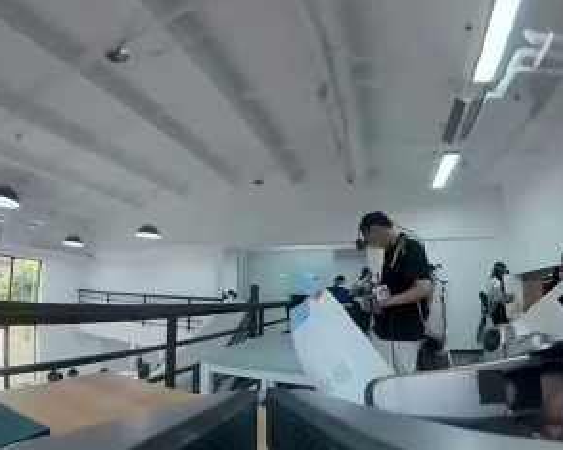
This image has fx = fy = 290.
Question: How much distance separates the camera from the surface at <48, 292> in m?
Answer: 6.64 metres

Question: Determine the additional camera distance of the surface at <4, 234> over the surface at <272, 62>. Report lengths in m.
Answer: 1.89 metres

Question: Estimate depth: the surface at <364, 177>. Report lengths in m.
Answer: 5.79 metres

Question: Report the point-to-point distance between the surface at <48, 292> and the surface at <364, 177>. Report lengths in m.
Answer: 8.74 metres

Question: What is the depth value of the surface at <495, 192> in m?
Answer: 5.21 metres

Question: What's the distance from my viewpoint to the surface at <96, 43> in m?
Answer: 2.76 metres

